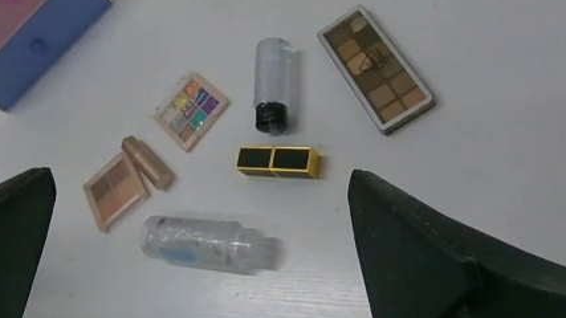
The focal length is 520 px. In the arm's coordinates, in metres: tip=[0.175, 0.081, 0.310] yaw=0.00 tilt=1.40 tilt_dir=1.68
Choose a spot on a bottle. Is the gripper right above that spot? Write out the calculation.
Bottle: pixel (273, 51)
Where the gripper would land: (437, 312)
Gap right in the picture: about -0.103 m
Gap up in the picture: about 0.248 m
Picture right, in the arm's axes = (cos(yaw), sin(yaw)) = (cos(0.00), sin(0.00)) = (1.000, 0.000)
Picture up, in the arm's axes = (-sin(yaw), cos(yaw)) = (0.000, 1.000)
Move = gap right * picture right + gap up * picture up = -0.103 * (1.000, 0.000) + 0.248 * (0.000, 1.000) = (-0.103, 0.248) m
Target = tip + move = (0.175, 0.081) + (-0.103, 0.248) = (0.072, 0.329) m
Distance to move = sqrt((-0.103)^2 + 0.248^2) = 0.269 m
Lined up (within 0.02 m)? 0.269 >= 0.02, so no
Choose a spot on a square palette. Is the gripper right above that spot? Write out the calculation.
Square palette: pixel (196, 104)
Where the gripper would land: (437, 312)
Gap right in the picture: about -0.209 m
Gap up in the picture: about 0.230 m
Picture right, in the arm's axes = (cos(yaw), sin(yaw)) = (cos(0.00), sin(0.00)) = (1.000, 0.000)
Picture up, in the arm's axes = (-sin(yaw), cos(yaw)) = (0.000, 1.000)
Move = gap right * picture right + gap up * picture up = -0.209 * (1.000, 0.000) + 0.230 * (0.000, 1.000) = (-0.209, 0.230) m
Target = tip + move = (0.175, 0.081) + (-0.209, 0.230) = (-0.034, 0.311) m
Distance to move = sqrt((-0.209)^2 + 0.230^2) = 0.311 m
Lined up (within 0.02 m)? 0.311 >= 0.02, so no
